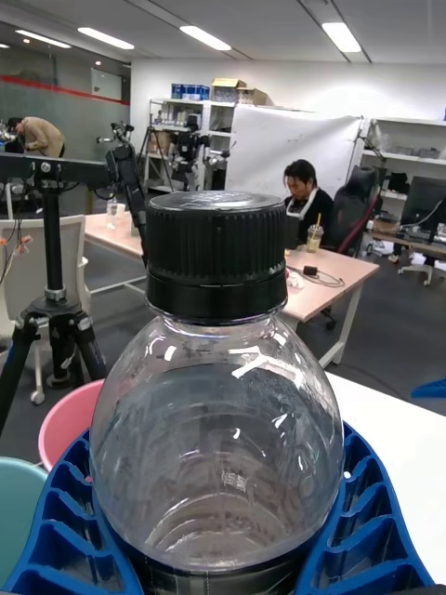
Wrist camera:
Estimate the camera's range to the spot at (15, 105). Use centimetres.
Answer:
633 centimetres
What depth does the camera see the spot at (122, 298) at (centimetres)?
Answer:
309 centimetres
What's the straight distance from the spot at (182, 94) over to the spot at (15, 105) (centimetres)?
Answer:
302 centimetres
